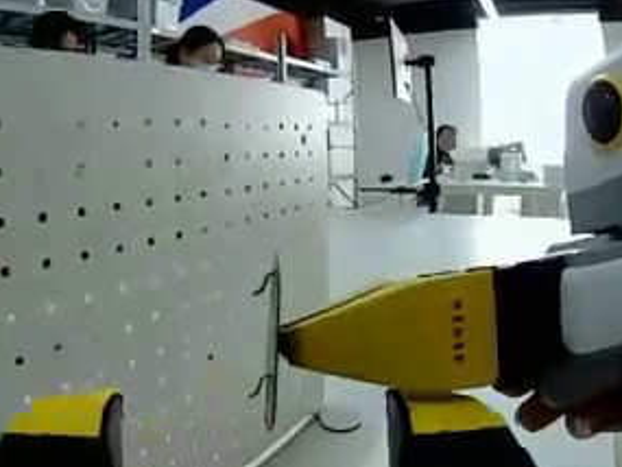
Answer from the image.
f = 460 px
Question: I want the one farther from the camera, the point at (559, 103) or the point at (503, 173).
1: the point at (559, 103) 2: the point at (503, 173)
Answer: 1

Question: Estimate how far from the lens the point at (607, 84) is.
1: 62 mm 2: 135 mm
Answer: 2

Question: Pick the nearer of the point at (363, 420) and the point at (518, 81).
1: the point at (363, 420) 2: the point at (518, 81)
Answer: 1

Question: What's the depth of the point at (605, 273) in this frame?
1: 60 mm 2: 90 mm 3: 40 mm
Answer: 2

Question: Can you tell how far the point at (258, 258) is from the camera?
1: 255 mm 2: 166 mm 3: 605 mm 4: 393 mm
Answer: 4

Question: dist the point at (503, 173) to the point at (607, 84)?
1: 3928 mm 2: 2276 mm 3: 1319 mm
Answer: 1

